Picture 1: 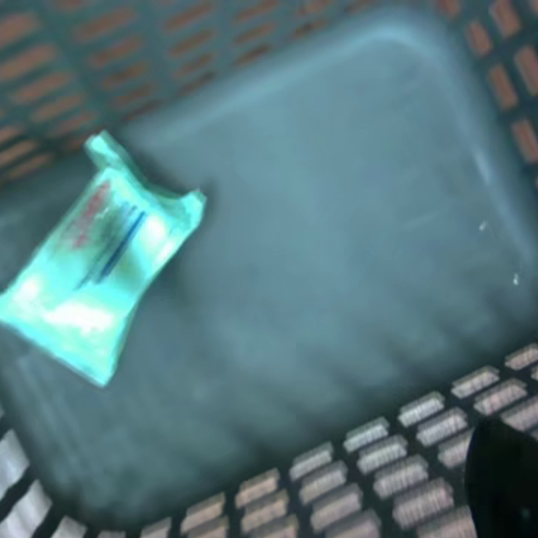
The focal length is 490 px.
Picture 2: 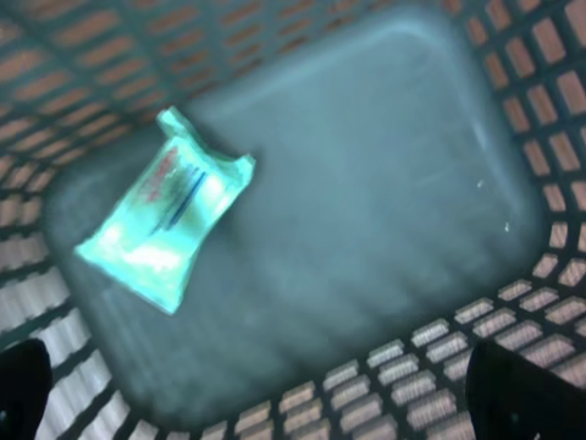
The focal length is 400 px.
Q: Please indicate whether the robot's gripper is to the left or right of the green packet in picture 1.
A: Right.
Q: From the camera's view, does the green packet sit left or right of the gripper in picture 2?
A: Left.
